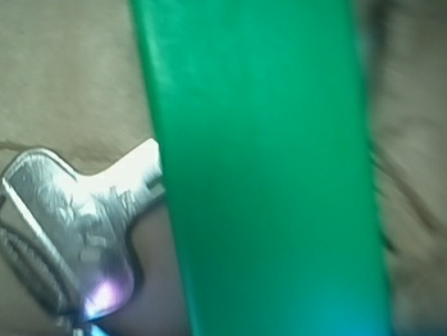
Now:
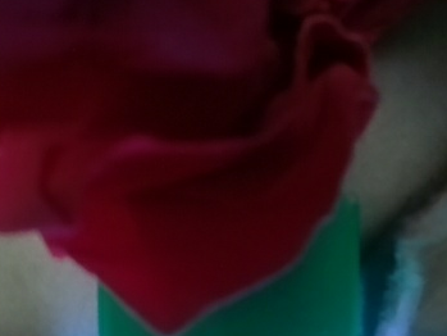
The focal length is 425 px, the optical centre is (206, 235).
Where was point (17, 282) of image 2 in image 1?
out of view
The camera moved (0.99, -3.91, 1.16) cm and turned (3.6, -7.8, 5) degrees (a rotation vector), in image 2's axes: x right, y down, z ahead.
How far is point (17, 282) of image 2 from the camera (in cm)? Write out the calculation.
In image 1: out of view, so can't triangulate
Depth by eye ≈ 5.9 cm
